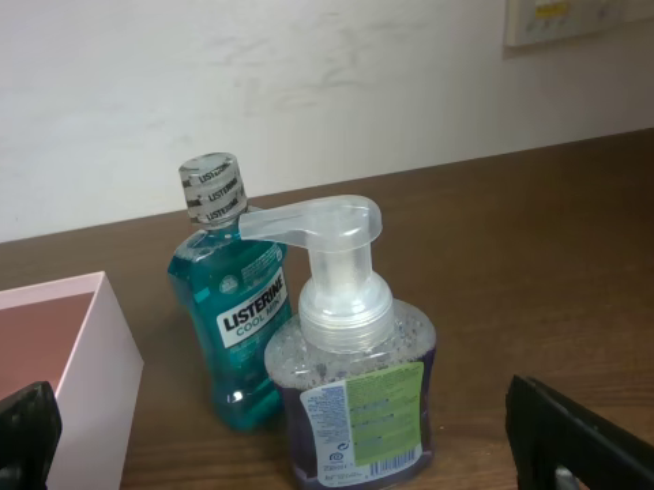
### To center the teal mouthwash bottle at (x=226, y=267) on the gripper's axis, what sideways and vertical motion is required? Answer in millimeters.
left: 24 mm, down: 38 mm

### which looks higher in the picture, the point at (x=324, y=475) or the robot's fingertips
the robot's fingertips

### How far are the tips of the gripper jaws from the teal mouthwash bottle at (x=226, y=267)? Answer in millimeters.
144 mm

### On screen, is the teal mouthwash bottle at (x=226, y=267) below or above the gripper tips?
above

